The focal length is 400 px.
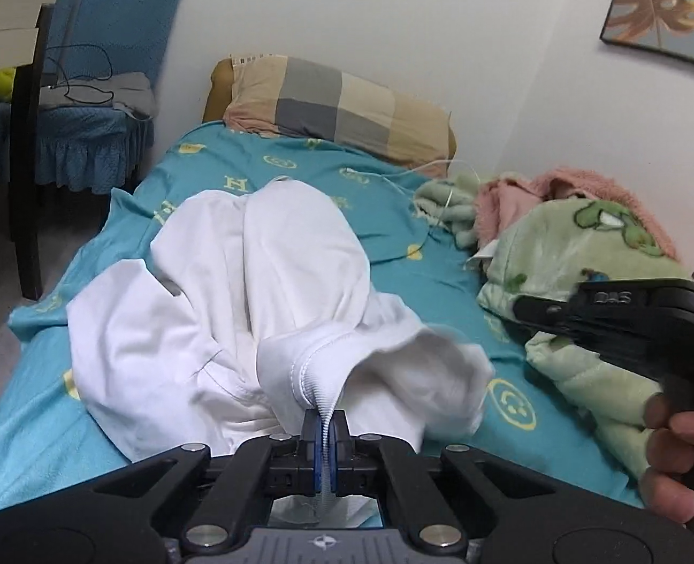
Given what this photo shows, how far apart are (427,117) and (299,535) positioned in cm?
133.4

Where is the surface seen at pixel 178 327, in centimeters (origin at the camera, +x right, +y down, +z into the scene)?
(-11.2, 2.9, 24.9)

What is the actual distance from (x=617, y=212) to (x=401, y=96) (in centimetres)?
81.6

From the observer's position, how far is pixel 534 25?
122.7cm

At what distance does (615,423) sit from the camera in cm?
39.3

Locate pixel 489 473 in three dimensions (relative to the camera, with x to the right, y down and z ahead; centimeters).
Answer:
(3.4, 4.4, 8.2)

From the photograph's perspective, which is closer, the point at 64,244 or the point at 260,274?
the point at 260,274

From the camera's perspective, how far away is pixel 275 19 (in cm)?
112.5

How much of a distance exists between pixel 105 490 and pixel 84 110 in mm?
1061

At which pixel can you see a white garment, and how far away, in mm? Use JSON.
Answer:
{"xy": [236, 304], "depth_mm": 306}

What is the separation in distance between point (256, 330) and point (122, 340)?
10.5 cm

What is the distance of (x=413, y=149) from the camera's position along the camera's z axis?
117.3 cm

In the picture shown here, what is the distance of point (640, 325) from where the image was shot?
16.1 cm

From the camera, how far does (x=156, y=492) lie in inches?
2.58

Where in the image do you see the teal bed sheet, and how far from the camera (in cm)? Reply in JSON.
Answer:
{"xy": [402, 229], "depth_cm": 72.8}

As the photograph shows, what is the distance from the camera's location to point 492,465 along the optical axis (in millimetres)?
83

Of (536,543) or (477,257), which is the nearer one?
(536,543)

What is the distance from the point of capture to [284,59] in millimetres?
1084

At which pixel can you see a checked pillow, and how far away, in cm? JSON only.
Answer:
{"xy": [337, 106], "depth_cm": 107.7}

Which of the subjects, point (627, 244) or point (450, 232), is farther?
point (450, 232)

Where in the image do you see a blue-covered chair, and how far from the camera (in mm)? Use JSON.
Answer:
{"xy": [97, 106], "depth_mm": 804}

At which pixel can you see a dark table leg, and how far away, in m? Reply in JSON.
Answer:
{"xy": [27, 165], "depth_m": 0.616}
